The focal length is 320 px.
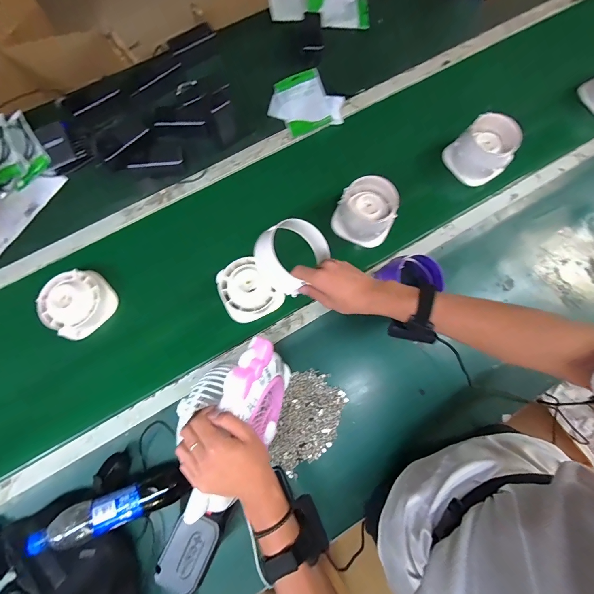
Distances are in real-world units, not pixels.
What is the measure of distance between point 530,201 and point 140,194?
3.303 ft

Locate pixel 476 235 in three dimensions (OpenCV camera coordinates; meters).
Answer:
(0.437, -0.149, 0.770)

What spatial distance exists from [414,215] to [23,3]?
5.956 ft

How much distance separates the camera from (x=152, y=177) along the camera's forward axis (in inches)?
31.34

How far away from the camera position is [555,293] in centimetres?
75.4

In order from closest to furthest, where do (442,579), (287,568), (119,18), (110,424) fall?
(442,579) < (287,568) < (110,424) < (119,18)

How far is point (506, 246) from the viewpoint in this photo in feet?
2.563

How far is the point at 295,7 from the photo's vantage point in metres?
0.888

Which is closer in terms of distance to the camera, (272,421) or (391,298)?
(391,298)

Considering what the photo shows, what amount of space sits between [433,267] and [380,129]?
0.432m

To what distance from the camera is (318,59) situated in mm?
829

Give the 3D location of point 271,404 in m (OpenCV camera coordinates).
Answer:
(-0.044, 0.185, 0.546)

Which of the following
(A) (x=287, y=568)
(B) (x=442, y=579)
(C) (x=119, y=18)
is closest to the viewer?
(B) (x=442, y=579)

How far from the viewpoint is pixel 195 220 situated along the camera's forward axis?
1.128m

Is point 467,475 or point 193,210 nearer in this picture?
point 467,475

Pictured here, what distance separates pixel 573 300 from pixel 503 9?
992mm

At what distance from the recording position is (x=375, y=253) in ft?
3.505

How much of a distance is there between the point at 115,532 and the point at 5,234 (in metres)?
0.706

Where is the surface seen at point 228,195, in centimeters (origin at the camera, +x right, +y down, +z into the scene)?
(-24.4, -36.0, 112.0)

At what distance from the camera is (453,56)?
0.920m

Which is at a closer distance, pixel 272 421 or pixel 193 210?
pixel 272 421

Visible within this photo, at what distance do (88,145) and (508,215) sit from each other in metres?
1.070

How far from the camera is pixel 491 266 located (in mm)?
762
